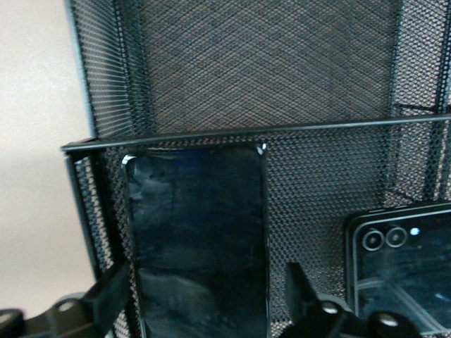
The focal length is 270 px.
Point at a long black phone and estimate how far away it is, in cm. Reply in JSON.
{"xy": [197, 232], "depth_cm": 13.2}
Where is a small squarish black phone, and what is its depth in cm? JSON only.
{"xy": [402, 271], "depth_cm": 17.3}
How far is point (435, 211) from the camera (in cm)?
16.6
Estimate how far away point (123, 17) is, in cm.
21.8
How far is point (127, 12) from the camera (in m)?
0.228
